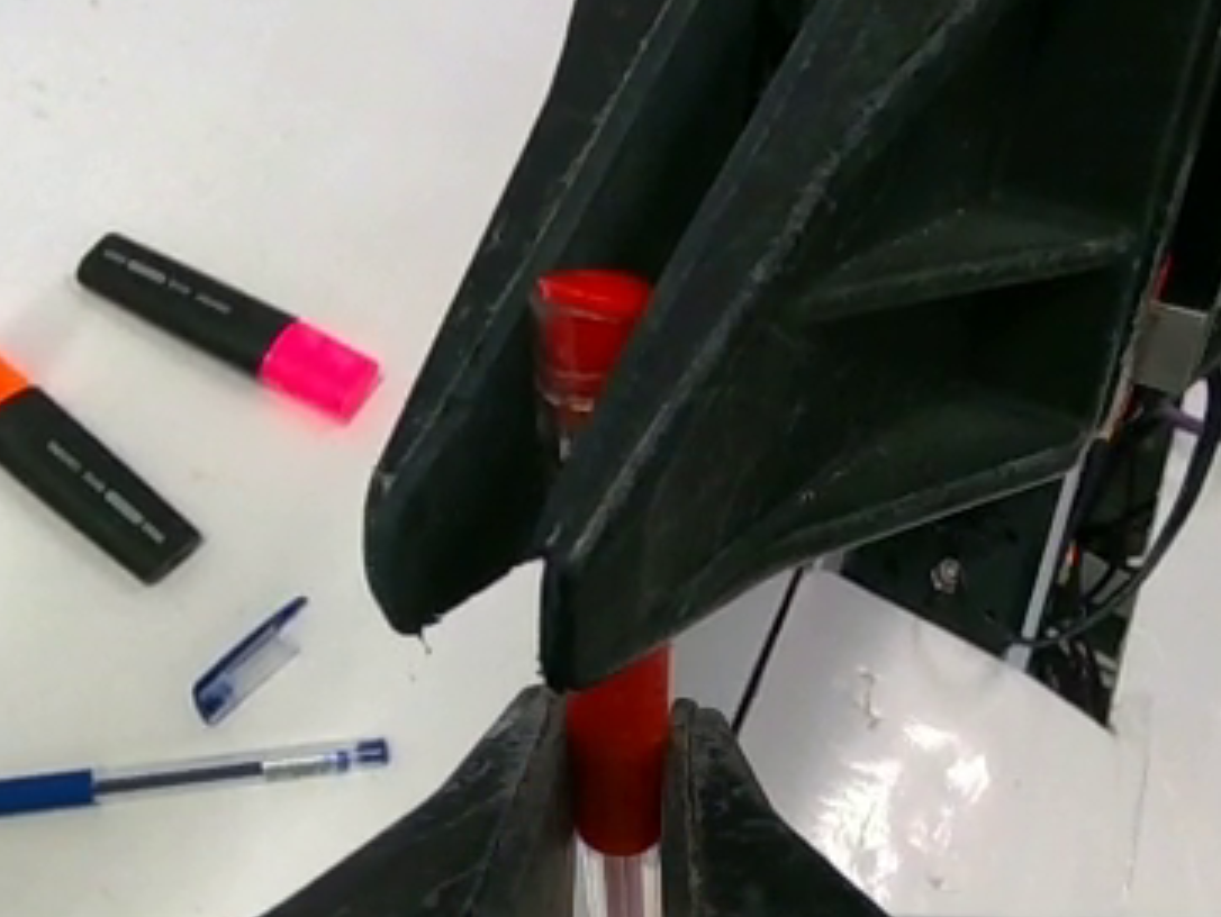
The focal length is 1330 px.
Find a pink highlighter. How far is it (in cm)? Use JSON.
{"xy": [214, 315], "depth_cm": 44.7}
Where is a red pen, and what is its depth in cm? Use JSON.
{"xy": [588, 311], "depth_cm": 10.2}
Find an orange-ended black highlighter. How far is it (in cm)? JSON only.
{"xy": [5, 416], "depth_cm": 40.8}
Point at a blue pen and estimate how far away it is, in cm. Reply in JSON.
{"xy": [72, 787], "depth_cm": 37.3}
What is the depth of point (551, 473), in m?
0.110
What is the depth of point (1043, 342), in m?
0.141
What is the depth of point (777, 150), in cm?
10.2
